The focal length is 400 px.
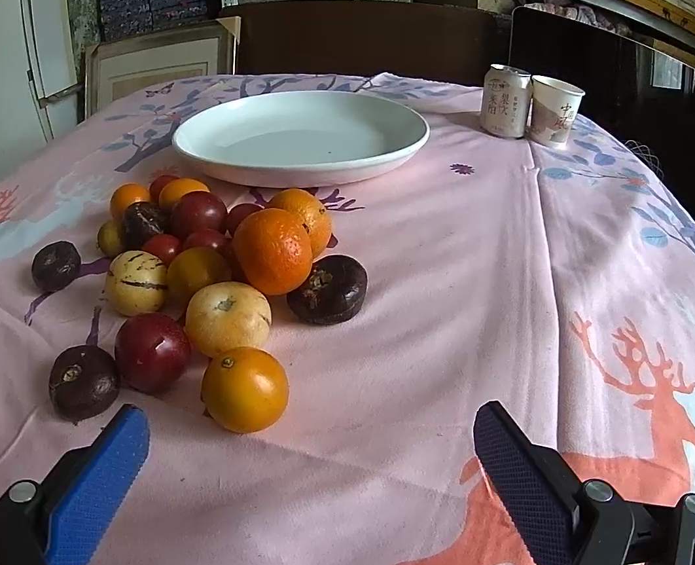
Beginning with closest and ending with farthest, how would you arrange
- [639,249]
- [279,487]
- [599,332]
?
[279,487], [599,332], [639,249]

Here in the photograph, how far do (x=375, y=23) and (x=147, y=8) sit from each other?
86.8cm

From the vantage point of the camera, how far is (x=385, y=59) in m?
1.10

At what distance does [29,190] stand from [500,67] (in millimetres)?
586

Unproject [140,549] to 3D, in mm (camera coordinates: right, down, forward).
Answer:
(-78, 104, 115)

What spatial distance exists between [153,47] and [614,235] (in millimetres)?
1426

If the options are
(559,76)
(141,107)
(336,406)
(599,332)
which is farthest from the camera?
(559,76)

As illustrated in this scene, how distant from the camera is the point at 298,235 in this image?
7.83 inches

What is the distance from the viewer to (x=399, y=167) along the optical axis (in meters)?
0.37

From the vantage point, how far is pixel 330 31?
1.07 m

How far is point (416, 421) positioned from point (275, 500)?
70mm

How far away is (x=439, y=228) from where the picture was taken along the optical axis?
0.29 meters

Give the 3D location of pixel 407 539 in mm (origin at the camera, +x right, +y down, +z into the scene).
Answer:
(25, 97, 129)

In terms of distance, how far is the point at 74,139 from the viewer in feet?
1.46

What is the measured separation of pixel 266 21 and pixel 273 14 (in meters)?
0.04

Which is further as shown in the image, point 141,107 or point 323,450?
point 141,107

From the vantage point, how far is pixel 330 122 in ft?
1.46

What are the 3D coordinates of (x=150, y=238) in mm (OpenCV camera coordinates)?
(-126, -29, 237)

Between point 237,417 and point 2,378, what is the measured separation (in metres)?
0.16

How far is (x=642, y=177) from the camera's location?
382 millimetres

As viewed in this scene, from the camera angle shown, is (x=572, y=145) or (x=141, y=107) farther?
(x=141, y=107)

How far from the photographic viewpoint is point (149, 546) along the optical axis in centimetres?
11.7

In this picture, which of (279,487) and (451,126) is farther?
(451,126)
